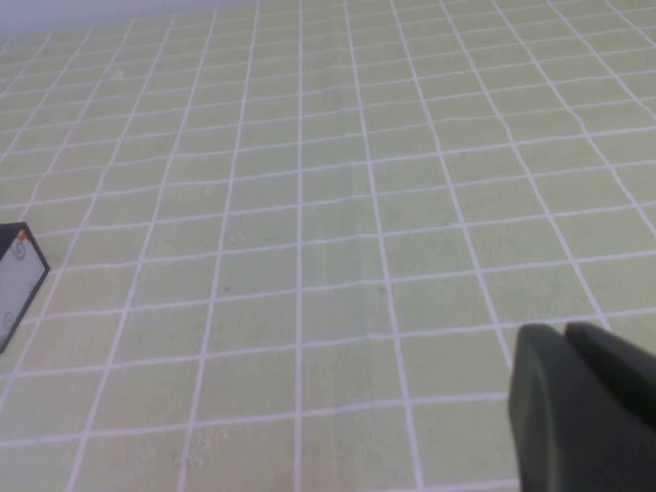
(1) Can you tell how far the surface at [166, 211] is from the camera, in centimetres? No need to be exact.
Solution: Maybe 42 cm.
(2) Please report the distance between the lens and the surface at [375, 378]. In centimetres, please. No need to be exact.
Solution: Somewhere near 30 cm.
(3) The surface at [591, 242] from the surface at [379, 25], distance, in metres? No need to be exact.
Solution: Roughly 0.38 m.
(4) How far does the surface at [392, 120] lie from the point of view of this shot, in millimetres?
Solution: I'd estimate 485 mm.
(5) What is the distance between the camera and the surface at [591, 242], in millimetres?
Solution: 349 mm.
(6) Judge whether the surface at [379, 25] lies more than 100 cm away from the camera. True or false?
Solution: false
